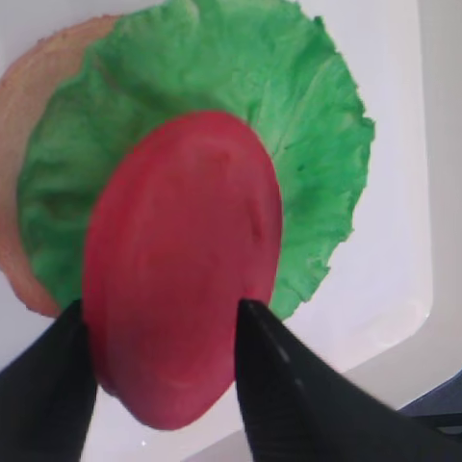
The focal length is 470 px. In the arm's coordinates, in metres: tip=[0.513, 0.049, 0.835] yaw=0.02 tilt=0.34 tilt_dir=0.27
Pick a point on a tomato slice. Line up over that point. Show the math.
Tomato slice: pixel (184, 259)
Where the gripper would land: (169, 318)
Gap right in the image ~ 0.001 m
Gap up in the image ~ 0.018 m
Image right, in the arm's axes = (cos(yaw), sin(yaw)) = (cos(0.02), sin(0.02)) = (1.000, 0.020)
Image up, in the arm's axes = (-sin(yaw), cos(yaw)) = (-0.020, 1.000)
Move = gap right * image right + gap up * image up = 0.001 * (1.000, 0.020) + 0.018 * (-0.020, 1.000) = (0.001, 0.018) m
Goal = tip + move = (0.513, 0.049) + (0.001, 0.018) = (0.514, 0.067) m
Length of the move = sqrt(0.001**2 + 0.018**2) = 0.018 m
Lined up to begin with (within 0.02 m)? 0.018 < 0.02, so yes
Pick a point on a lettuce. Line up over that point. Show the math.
Lettuce: pixel (295, 126)
Where the gripper would land: (169, 318)
Gap right in the image ~ 0.047 m
Gap up in the image ~ 0.044 m
Image right, in the arm's axes = (cos(yaw), sin(yaw)) = (cos(0.02), sin(0.02)) = (1.000, 0.020)
Image up, in the arm's axes = (-sin(yaw), cos(yaw)) = (-0.020, 1.000)
Move = gap right * image right + gap up * image up = 0.047 * (1.000, 0.020) + 0.044 * (-0.020, 1.000) = (0.046, 0.045) m
Goal = tip + move = (0.513, 0.049) + (0.046, 0.045) = (0.559, 0.094) m
Length of the move = sqrt(0.046**2 + 0.045**2) = 0.064 m
Lined up to begin with (within 0.02 m)? 0.064 >= 0.02, so no
